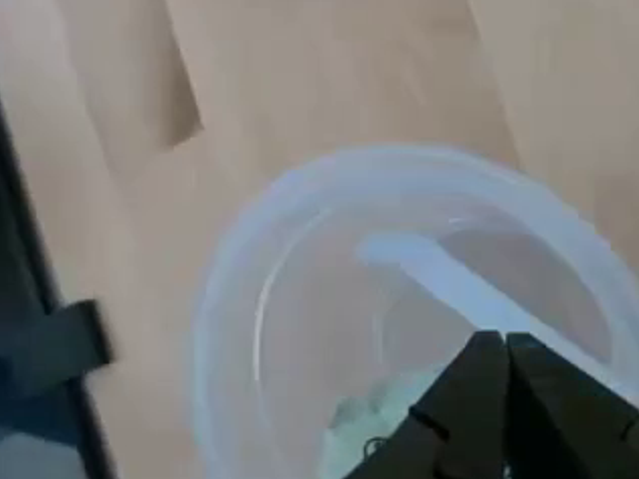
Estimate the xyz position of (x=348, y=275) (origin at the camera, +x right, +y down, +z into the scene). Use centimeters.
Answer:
(0.9, 1.0, 18.6)

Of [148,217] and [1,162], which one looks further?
[1,162]

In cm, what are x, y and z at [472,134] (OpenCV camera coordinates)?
(4.0, -2.7, 16.5)

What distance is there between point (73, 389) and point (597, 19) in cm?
22.6

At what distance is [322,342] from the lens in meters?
0.19

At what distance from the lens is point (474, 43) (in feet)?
0.53

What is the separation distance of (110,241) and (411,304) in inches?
4.80

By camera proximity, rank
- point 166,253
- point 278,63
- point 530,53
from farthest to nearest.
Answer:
point 166,253 > point 278,63 > point 530,53

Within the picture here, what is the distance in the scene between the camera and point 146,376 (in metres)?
0.25

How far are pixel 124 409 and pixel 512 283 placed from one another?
0.16 m

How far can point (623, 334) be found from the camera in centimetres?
14.4

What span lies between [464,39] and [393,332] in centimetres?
8.1

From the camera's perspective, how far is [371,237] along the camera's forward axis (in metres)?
0.18

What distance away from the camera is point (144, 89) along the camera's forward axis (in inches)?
9.04

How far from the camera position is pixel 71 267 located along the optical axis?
10.37 inches

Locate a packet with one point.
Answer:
(362,429)

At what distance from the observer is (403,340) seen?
18.1 cm

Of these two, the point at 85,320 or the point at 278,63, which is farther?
the point at 85,320
